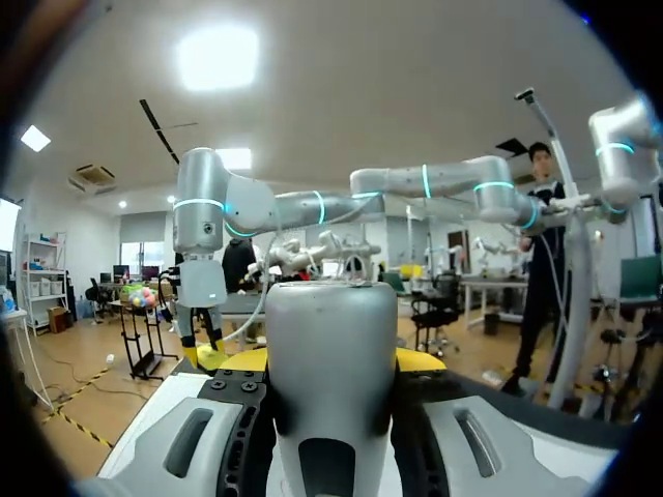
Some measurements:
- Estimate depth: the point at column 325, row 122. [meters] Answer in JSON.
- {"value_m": 2.185}
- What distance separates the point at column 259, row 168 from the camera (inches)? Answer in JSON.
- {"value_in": 124.8}
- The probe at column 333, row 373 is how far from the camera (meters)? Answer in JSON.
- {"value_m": 0.066}
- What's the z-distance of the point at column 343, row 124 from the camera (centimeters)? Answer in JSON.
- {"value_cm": 223.3}
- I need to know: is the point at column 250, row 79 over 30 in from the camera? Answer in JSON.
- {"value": true}
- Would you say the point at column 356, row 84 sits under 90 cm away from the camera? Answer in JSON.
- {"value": false}
